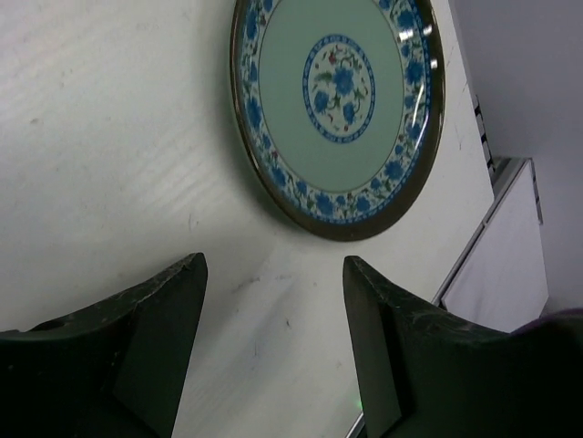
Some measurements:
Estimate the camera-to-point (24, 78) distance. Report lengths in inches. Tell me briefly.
The z-distance from the camera to point (24, 78) is 4.2 inches.
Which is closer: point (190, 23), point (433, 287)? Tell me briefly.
Of point (190, 23) and point (433, 287), the camera is closer to point (190, 23).
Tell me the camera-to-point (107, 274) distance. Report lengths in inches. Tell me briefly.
Point (107, 274) has a depth from the camera of 5.1 inches.
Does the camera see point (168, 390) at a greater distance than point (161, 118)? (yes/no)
no
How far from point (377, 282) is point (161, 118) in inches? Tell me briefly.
A string stretched from point (161, 118) to point (377, 282) would measure 3.9 inches.
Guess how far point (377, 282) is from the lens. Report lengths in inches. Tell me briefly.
Along the camera's viewing axis, point (377, 282) is 4.3 inches out.
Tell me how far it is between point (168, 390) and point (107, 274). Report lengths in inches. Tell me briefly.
From point (168, 390) to point (107, 274) it is 1.9 inches.
